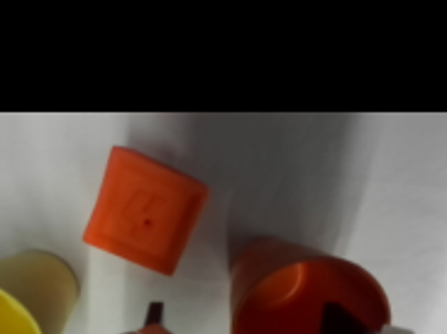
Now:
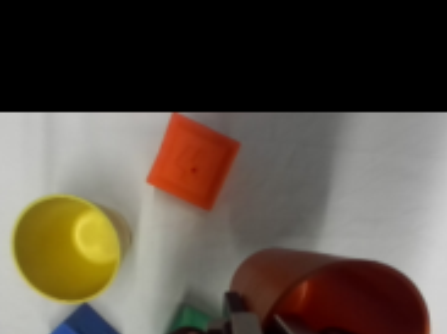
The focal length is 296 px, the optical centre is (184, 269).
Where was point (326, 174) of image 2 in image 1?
[325, 207]
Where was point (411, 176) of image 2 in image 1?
[432, 209]
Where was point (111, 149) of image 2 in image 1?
[43, 181]
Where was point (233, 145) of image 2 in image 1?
[198, 189]
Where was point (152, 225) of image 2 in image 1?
[106, 274]
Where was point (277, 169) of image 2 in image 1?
[262, 202]
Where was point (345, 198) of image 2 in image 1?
[348, 237]
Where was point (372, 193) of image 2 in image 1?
[382, 230]
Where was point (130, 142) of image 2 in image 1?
[68, 171]
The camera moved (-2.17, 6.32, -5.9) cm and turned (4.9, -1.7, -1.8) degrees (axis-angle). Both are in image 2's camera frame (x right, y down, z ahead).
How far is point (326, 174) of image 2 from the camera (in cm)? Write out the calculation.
In image 1: (325, 207)
Lens distortion: small
Without the rotation = (325, 207) rotated by (-4.9, 1.7, 1.8) degrees = (335, 237)
Parallax in y = 237 - 174 = 63 px
Pixels from centre = 237 - 269 = -32 px
Depth = (focal length * move down - pixels from centre * move ahead) / parallax = (296 * 6.32 - (-32) * (-5.9)) / 63 = (1870.72 - 188.8) / 63 = 1681.92 / 63 = 26.7 cm
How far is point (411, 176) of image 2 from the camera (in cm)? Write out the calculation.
In image 1: (432, 209)
Lens distortion: small
Without the rotation = (432, 209) rotated by (-4.9, 1.7, 1.8) degrees = (445, 242)
Parallax in y = 242 - 176 = 66 px
Pixels from centre = 242 - 269 = -27 px
Depth = (focal length * move down - pixels from centre * move ahead) / parallax = (296 * 6.32 - (-27) * (-5.9)) / 66 = (1870.72 - 159.3) / 66 = 1711.42 / 66 = 25.9 cm
